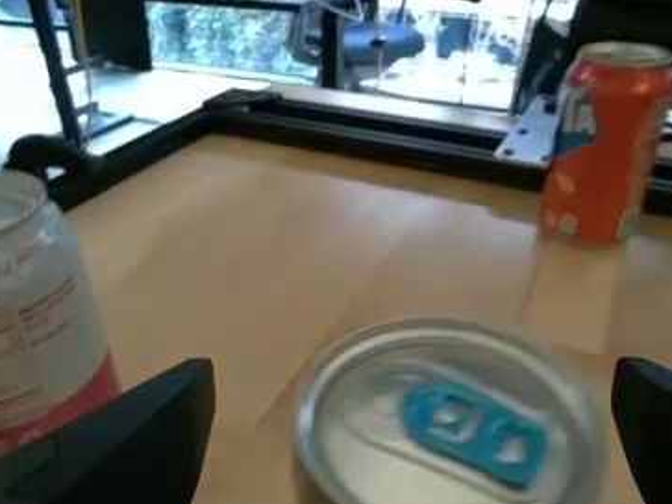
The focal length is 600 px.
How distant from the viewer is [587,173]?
382mm

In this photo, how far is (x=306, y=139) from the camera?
554mm

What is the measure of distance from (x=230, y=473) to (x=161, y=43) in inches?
154.73

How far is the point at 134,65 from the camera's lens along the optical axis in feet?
12.596

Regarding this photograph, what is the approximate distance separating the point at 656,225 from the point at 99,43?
12.889 ft

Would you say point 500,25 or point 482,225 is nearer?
point 482,225

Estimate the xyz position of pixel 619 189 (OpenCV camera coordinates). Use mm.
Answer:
(182, -40, 381)

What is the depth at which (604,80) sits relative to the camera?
0.354 m

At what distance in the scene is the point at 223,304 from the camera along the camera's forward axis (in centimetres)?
35.1

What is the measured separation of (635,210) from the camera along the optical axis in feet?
1.290

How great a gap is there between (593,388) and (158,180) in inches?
14.41

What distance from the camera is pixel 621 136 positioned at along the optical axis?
1.190 ft

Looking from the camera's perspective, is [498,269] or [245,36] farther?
[245,36]

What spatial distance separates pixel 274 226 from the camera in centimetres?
43.1

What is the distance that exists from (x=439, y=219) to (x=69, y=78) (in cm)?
292.9

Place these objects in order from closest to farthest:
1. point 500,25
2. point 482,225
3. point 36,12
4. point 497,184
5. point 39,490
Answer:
1. point 39,490
2. point 482,225
3. point 497,184
4. point 36,12
5. point 500,25

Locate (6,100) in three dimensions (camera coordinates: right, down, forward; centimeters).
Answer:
(-184.6, -84.2, 342.0)
